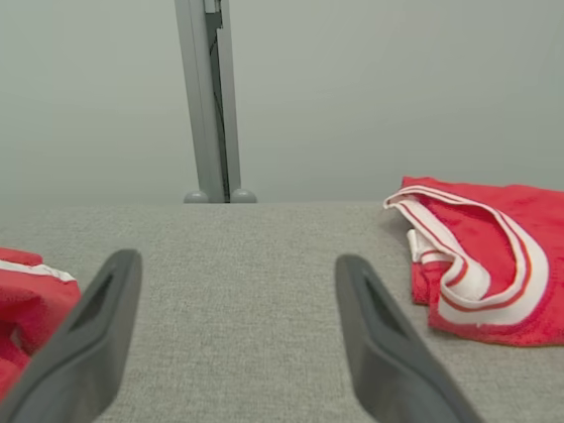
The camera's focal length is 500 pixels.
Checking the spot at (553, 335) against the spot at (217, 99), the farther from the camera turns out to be the spot at (217, 99).
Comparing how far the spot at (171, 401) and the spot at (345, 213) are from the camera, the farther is the spot at (345, 213).
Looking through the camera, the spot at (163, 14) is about 61 centimeters away.
